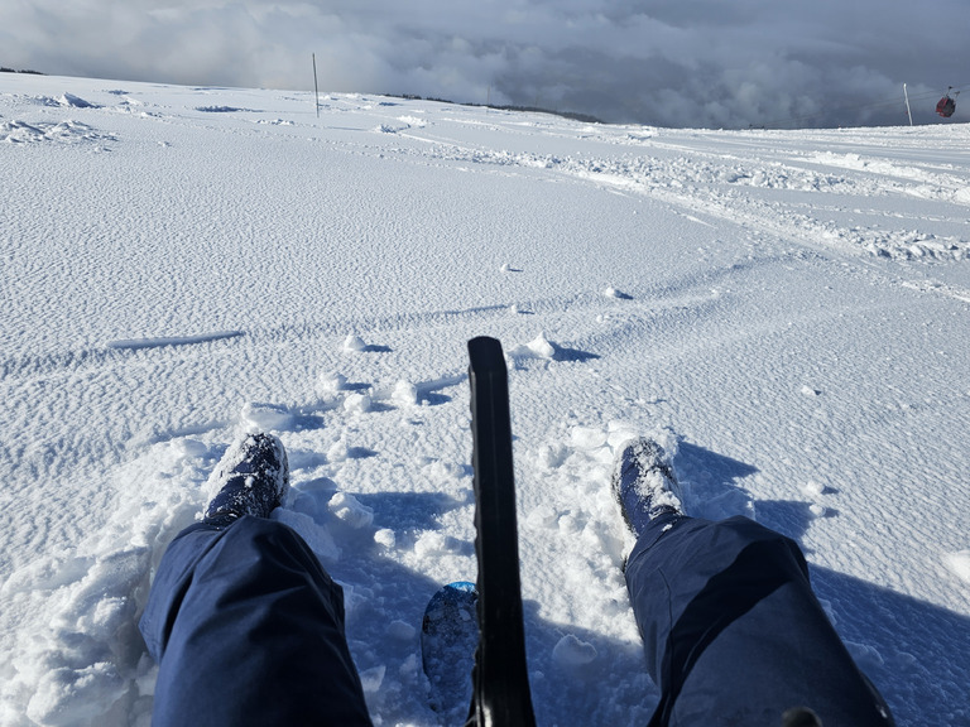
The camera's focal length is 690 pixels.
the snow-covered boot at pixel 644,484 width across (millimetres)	121
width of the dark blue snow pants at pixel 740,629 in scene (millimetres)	389
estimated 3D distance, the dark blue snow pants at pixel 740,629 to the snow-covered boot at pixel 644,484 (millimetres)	454
